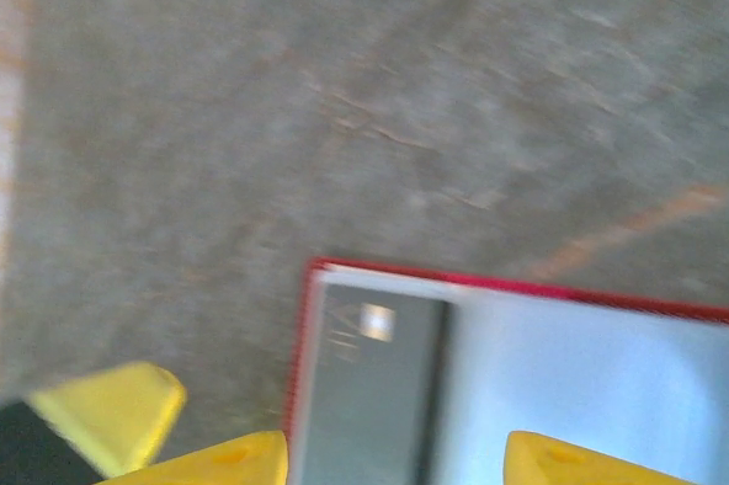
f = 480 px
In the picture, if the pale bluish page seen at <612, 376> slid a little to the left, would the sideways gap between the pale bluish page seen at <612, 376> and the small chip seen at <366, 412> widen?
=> No
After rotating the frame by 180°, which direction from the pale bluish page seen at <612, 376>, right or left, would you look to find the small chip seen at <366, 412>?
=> Right
